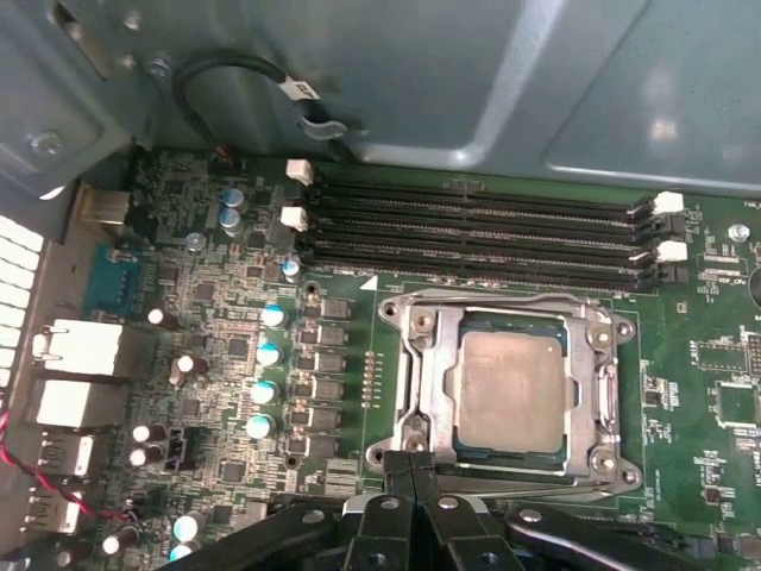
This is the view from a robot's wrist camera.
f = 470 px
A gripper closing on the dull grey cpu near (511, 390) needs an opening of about 4cm.
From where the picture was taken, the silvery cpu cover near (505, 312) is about 18cm away.
